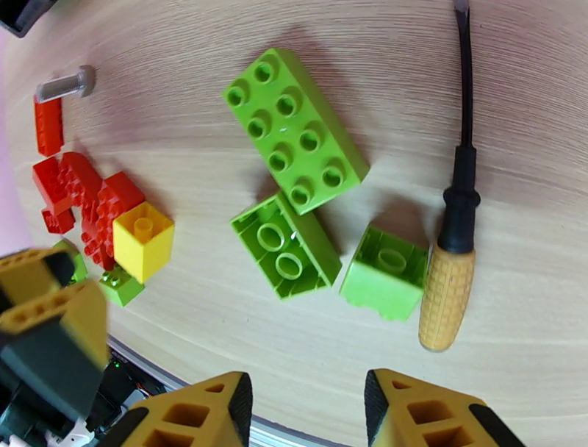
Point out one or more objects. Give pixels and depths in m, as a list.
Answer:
- orange-handled screwdriver (450, 293): 0.117 m

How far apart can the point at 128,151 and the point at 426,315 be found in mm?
209

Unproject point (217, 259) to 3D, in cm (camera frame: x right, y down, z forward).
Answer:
(-5.5, 1.8, 19.3)

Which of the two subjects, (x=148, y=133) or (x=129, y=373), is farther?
(x=129, y=373)

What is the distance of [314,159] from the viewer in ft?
0.385

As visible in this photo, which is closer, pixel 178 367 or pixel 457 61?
pixel 457 61

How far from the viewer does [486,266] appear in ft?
0.415

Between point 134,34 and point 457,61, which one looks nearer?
point 457,61

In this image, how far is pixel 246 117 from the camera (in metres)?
0.120

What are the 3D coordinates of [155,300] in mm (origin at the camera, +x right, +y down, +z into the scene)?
(-137, 63, 256)

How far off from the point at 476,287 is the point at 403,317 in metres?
0.047

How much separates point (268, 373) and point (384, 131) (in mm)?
204

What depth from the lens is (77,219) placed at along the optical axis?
0.872 ft

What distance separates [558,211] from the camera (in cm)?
10.0

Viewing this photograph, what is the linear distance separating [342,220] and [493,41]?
0.356 ft

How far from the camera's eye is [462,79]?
3.69 inches

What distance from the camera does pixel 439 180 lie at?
0.393ft

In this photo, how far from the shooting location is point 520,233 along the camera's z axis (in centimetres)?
11.3
